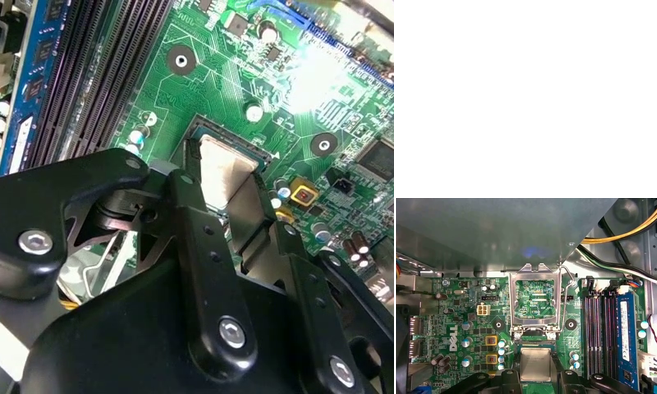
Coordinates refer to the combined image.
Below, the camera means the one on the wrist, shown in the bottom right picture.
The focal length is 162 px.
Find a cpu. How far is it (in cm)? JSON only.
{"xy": [535, 365], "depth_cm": 15.8}
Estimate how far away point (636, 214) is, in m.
0.19
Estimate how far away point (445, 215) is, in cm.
7.2
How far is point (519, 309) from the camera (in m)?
0.17
